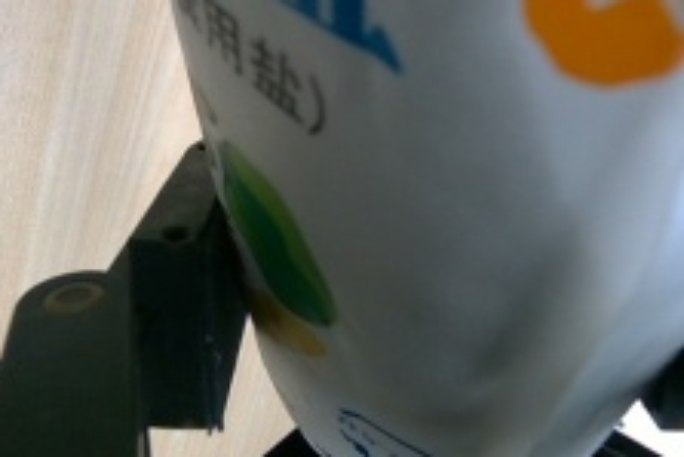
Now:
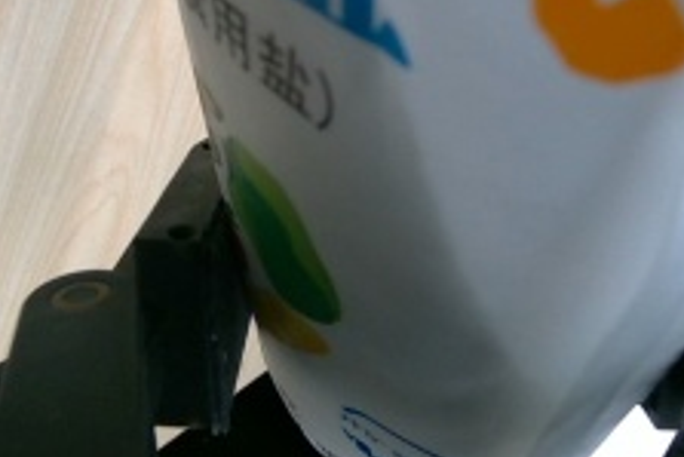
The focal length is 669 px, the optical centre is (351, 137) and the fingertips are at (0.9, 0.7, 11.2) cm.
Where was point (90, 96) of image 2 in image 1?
[148, 129]
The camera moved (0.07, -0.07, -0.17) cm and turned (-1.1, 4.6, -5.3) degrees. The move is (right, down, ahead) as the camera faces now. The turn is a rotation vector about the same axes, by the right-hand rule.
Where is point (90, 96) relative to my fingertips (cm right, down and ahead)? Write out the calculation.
Same point in image 1: (148, 129)
Lens distortion: small
With the camera's turn undone = (148, 129) rotated by (1.1, -4.6, 5.3) degrees = (90, 94)
Parallax in y = 94 - 96 = -2 px, too small to triangulate
Estimated depth ~ 22.7 cm
Right of the camera = (x - centre x) * depth / focal length = (90 - 351) * 22.7 / 669 = -8.9 cm
Down from the camera = (y - centre y) * depth / focal length = (96 - 137) * 22.7 / 669 = -1.4 cm
From the fingertips = (right, down, depth) - fingertips = (-8.9, -1.4, 22.7) - (0.9, 0.7, 11.2) = (-9.8, -2.1, 11.5) cm
Between the fingers? no
